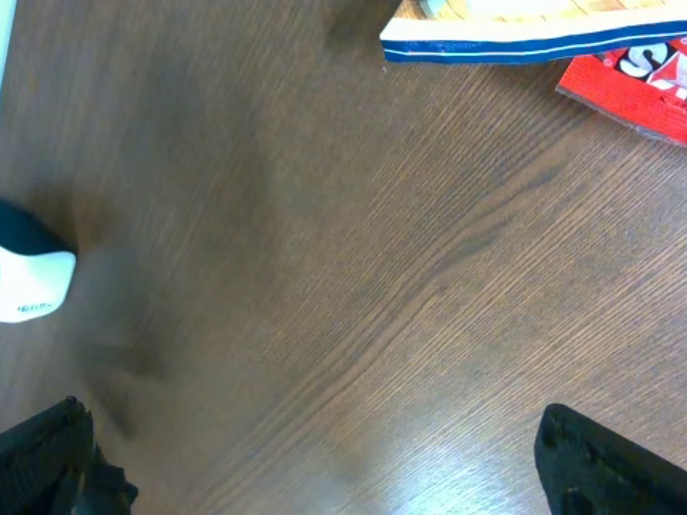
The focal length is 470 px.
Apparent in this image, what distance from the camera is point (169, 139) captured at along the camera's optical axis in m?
0.36

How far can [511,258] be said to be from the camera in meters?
0.29

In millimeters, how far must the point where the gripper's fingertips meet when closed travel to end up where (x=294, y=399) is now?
309

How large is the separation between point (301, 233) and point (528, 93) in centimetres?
17.0

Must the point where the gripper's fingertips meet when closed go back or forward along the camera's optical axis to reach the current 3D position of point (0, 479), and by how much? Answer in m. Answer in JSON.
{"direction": "back", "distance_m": 0.029}

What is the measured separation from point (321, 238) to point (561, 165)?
0.518 feet

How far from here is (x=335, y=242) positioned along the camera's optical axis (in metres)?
0.33

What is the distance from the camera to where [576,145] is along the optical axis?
0.26 meters

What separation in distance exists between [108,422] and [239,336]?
244mm

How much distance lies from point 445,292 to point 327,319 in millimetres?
93

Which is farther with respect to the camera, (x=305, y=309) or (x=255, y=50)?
(x=305, y=309)

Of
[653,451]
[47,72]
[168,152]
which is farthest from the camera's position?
[47,72]

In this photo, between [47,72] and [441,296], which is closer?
[441,296]

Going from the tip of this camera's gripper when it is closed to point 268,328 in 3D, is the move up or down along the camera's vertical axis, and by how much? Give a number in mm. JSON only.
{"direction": "down", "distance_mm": 23}

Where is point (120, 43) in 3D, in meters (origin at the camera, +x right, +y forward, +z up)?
(-0.174, 0.349, 0.167)

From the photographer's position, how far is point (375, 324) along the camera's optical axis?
33.8cm

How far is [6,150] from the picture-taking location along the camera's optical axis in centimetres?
43.8

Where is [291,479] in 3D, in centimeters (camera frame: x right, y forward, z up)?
(-4.8, 42.1, -20.3)

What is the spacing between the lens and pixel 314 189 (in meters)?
0.32

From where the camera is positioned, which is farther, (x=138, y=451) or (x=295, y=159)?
(x=138, y=451)

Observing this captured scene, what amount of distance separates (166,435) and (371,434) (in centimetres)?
23.5

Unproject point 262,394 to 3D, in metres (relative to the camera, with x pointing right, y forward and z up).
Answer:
(-0.071, 0.402, -0.119)

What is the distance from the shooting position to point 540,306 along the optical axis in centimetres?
29.2

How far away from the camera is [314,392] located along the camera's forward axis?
0.38 m

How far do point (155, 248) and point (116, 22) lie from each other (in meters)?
0.18

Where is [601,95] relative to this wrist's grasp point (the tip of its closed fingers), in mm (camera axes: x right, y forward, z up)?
(122, 120, 107)

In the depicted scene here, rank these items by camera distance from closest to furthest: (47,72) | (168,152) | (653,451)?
(653,451) < (168,152) < (47,72)
